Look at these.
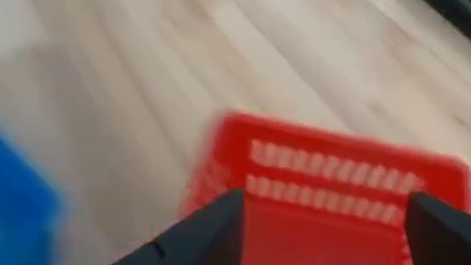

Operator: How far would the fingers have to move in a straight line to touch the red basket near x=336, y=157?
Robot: 7.9 centimetres
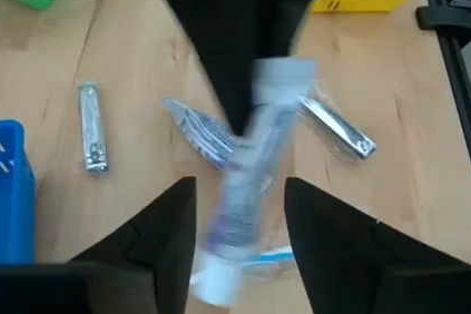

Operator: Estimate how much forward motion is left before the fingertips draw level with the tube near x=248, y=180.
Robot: 2.6 centimetres
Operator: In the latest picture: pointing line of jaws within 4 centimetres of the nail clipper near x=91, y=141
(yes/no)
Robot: No
